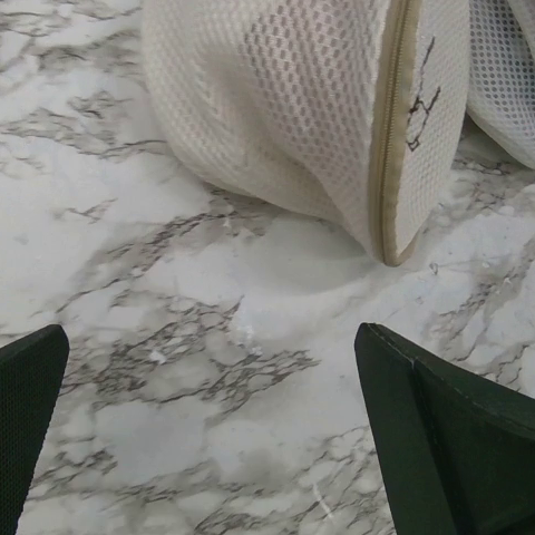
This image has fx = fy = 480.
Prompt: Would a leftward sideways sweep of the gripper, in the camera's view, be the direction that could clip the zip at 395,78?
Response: no

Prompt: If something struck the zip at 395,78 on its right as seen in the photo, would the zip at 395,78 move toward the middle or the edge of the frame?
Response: the middle

